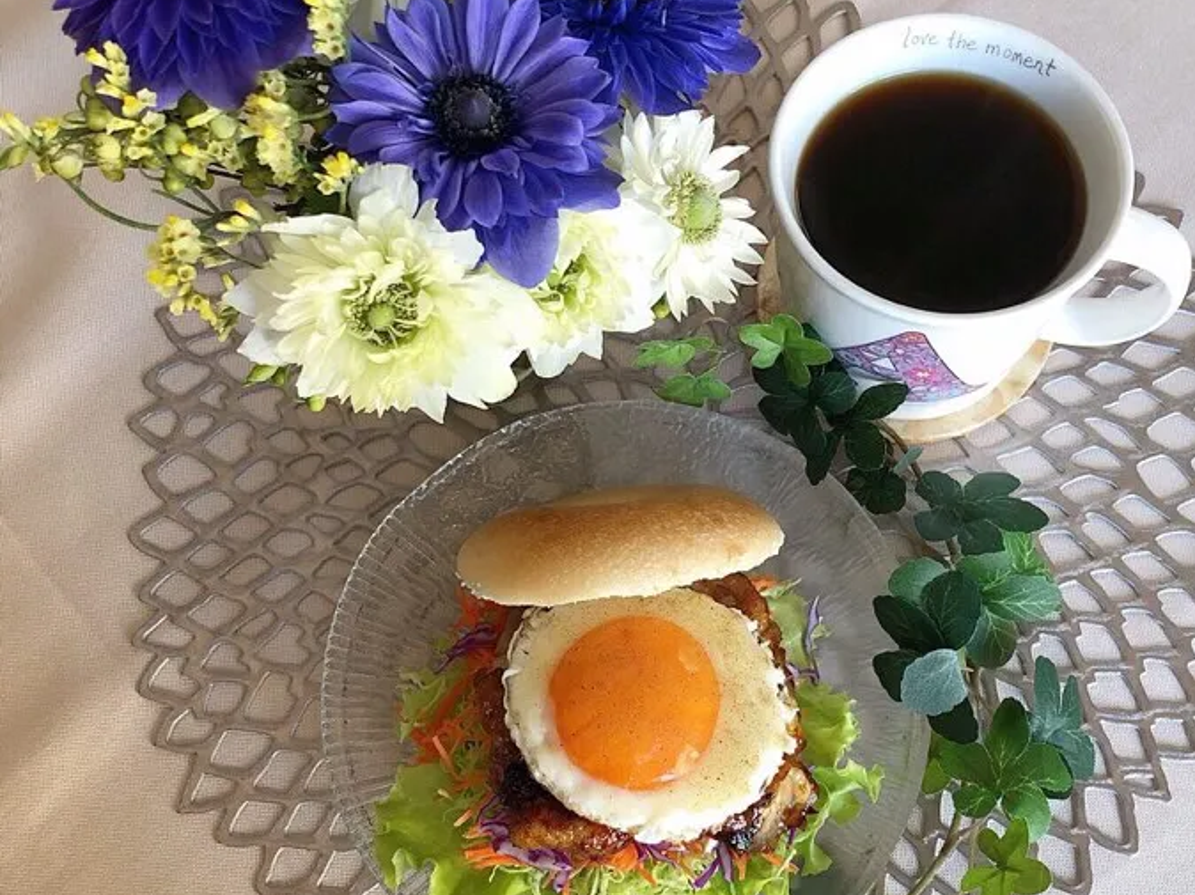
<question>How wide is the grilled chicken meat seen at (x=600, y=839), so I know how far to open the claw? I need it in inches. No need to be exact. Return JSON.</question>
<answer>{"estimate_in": 3}</answer>
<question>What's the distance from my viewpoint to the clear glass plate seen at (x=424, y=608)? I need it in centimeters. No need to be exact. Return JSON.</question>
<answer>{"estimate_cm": 56}</answer>
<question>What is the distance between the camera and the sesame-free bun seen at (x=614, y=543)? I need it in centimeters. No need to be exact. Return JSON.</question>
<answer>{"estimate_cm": 50}</answer>
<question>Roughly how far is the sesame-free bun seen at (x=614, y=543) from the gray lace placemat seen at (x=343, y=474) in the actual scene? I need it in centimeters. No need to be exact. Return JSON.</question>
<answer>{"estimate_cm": 11}</answer>
